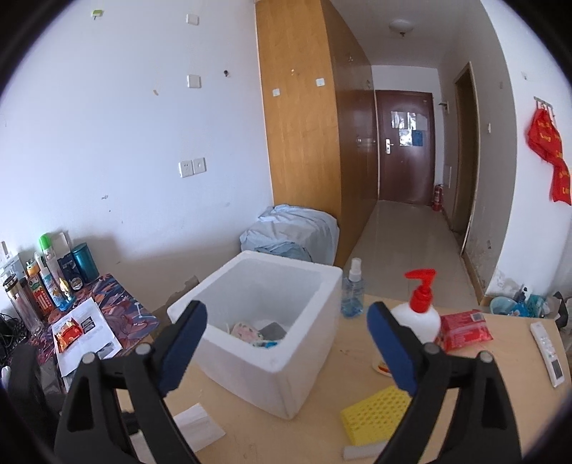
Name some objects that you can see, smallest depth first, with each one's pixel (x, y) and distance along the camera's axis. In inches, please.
- white pump bottle: [419, 314]; 8.5 in
- white styrofoam box: [305, 297]; 12.9 in
- clear spray bottle: [353, 285]; 15.2 in
- white paper sheet: [422, 121]; 106.3 in
- red fire extinguisher: [437, 204]; 117.4 in

